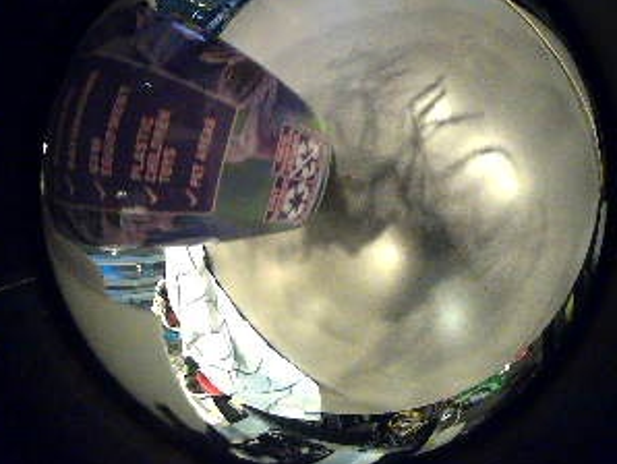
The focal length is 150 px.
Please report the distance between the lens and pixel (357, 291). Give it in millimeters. 96 mm, roughly.
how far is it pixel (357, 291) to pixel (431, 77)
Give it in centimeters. It's about 14.0 cm.
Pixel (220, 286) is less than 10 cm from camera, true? no
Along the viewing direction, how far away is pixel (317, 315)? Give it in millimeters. I'd estimate 118 mm.
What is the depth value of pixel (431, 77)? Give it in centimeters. I'd estimate 4.2 cm.
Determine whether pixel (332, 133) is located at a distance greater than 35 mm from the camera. yes
